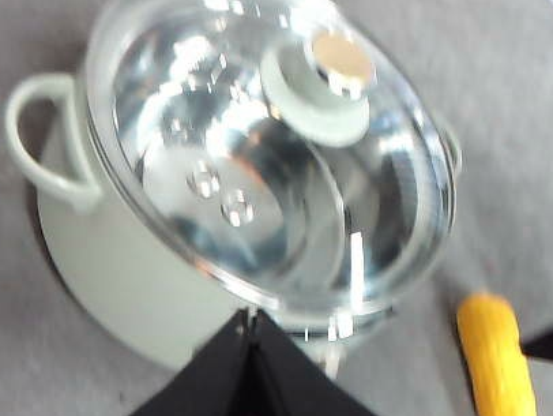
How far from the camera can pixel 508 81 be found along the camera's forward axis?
776mm

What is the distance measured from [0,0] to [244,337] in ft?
1.479

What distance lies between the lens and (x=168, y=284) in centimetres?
30.2

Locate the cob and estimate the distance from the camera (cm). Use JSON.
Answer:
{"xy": [496, 366], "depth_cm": 49.5}

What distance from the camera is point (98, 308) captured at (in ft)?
1.170

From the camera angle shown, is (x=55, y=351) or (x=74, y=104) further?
(x=55, y=351)

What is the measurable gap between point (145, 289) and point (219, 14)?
182 mm

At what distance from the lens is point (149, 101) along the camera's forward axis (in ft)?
1.275

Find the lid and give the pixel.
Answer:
(266, 150)

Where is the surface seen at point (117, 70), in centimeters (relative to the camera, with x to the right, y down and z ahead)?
(-8.4, -7.3, 32.3)

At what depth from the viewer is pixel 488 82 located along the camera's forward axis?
2.461ft

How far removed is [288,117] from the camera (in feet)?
1.029

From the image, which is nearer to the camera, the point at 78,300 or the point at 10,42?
the point at 78,300

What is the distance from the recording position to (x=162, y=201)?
0.405 m

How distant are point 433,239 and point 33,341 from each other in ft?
0.810

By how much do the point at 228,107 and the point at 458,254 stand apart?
0.919 feet

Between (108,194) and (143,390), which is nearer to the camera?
(108,194)

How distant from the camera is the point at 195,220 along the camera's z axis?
0.413 m

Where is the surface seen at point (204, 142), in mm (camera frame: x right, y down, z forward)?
(-51, -47, 441)
